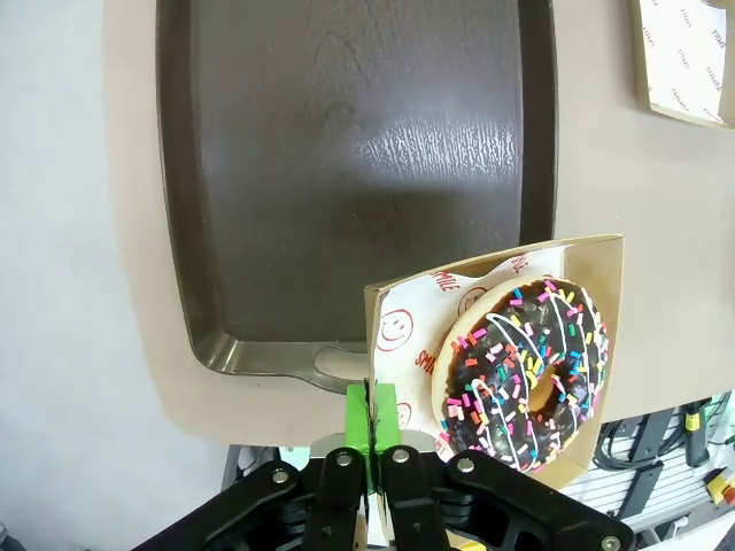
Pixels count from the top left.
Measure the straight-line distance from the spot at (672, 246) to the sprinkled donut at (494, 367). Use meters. 0.301
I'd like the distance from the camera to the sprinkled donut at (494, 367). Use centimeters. 14.9
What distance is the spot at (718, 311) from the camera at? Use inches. 13.4
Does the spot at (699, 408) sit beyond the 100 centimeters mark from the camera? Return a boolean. false
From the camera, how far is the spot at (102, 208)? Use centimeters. 31.4
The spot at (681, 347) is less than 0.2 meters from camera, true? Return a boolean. false
